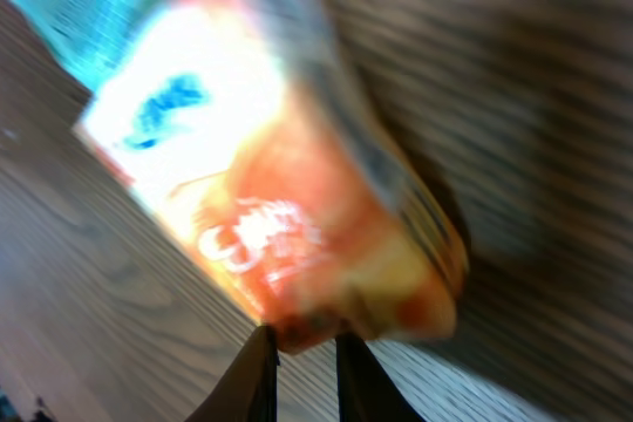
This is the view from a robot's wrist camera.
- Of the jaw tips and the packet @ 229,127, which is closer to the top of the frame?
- the packet @ 229,127
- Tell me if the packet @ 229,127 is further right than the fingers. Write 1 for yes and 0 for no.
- 0
